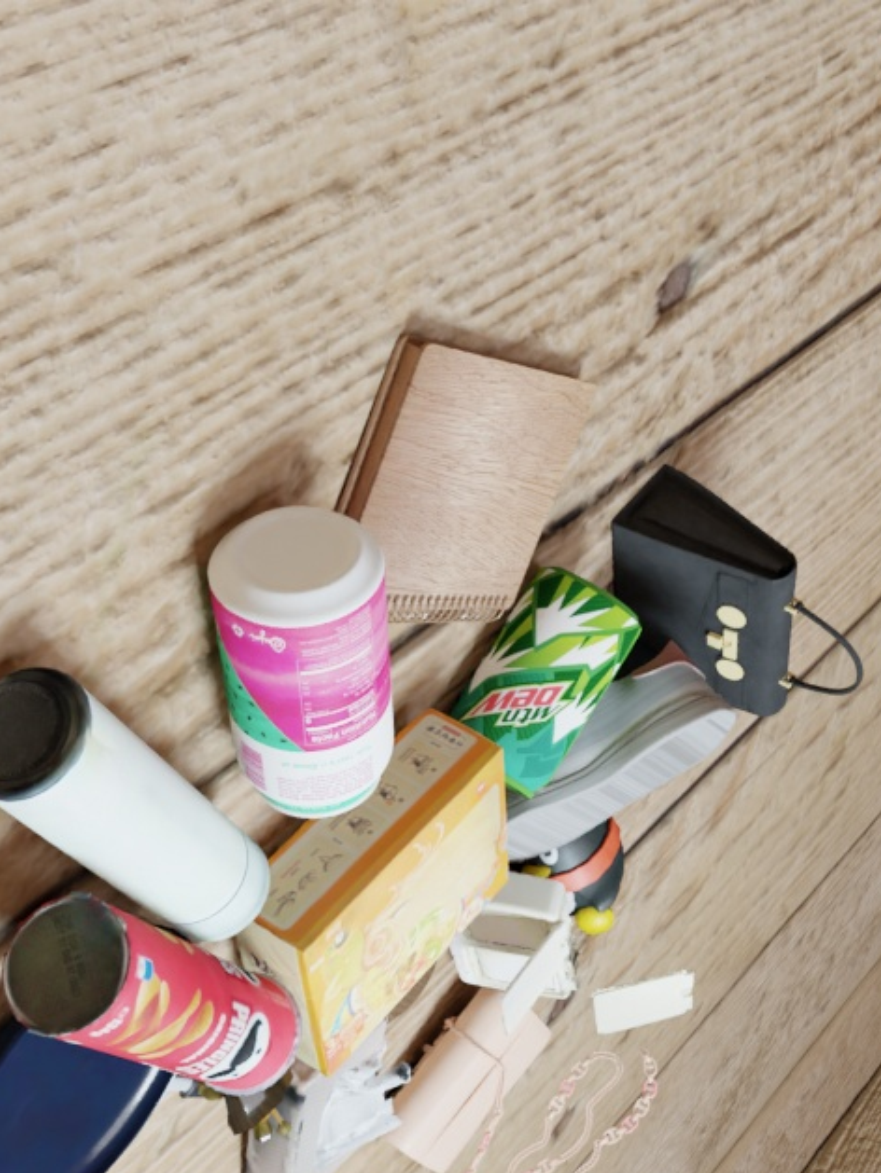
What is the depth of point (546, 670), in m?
1.129
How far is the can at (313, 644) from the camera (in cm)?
91.0
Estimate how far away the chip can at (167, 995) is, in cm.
91.1
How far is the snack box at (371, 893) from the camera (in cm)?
110.2
